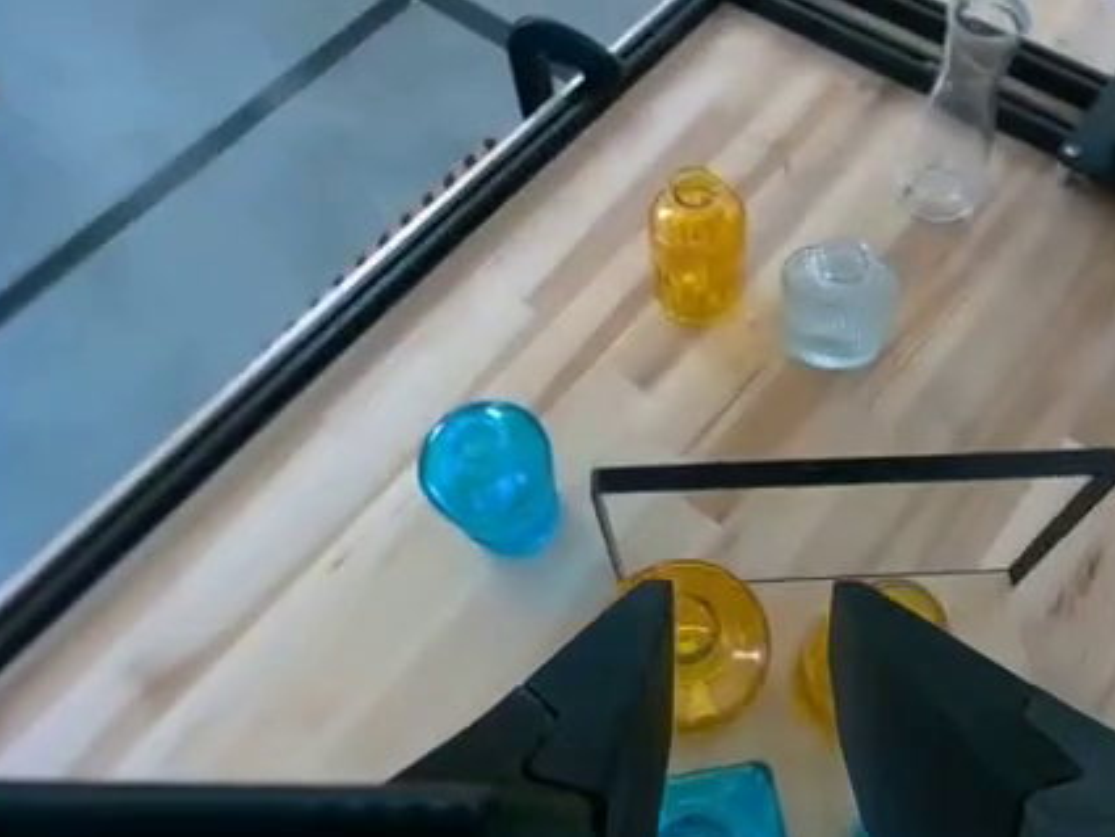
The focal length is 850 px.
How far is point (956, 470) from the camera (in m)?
0.317
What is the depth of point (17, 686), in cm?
47.7
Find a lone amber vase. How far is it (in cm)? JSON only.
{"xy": [693, 242], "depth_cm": 50.2}
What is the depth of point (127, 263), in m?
1.721
